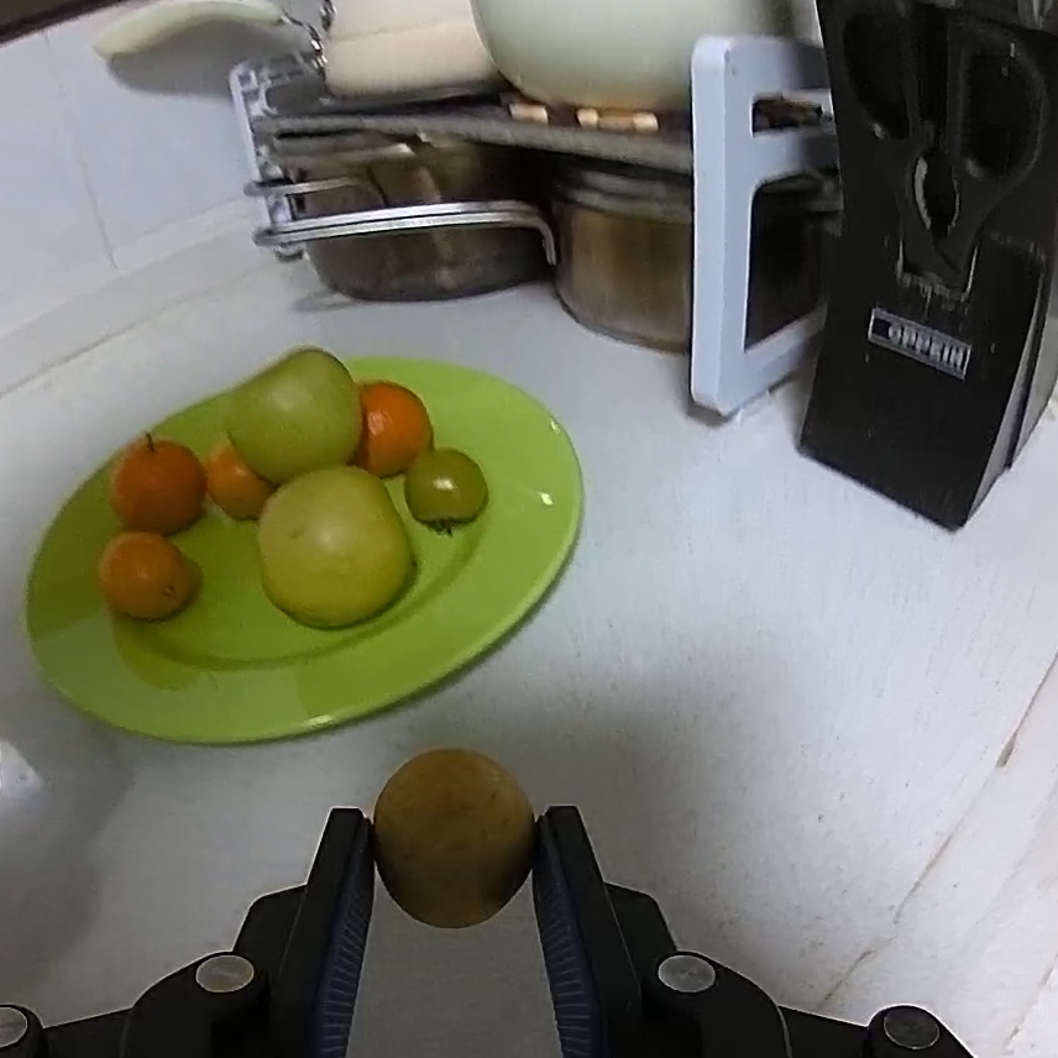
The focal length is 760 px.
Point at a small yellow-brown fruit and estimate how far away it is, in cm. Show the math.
Pixel: (451, 820)
Endpoints: (454, 749), (454, 927)
Size in pixels = 927 - 749 = 178 px
True size ≈ 2.8 cm
Distance from the camera = focal length · true size / size in pixels = 760 · 2.8 / 178 = 12.0 cm
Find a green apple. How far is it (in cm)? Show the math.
Pixel: (293, 418)
Endpoints: (243, 455), (354, 383)
Size in pixels = √((354 - 243)² + (455 - 383)²) = 132 px
True size ≈ 4.7 cm
Distance from the camera = focal length · true size / size in pixels = 760 · 4.7 / 132 = 27.1 cm
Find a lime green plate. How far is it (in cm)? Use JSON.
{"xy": [210, 674], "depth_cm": 23.8}
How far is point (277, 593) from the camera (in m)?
0.236
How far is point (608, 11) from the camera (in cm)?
22.1
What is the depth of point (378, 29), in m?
0.335
